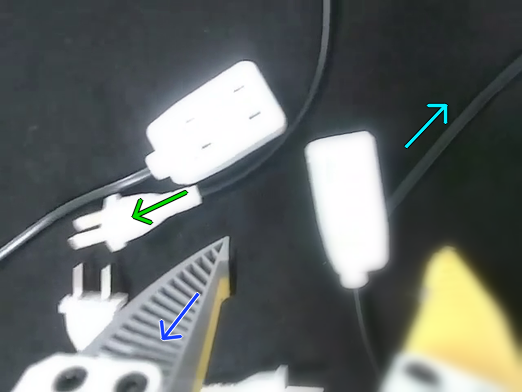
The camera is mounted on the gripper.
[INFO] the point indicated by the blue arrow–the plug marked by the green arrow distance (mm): 76
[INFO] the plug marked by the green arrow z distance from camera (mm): 152
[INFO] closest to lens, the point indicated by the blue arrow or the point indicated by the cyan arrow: point indicated by the blue arrow
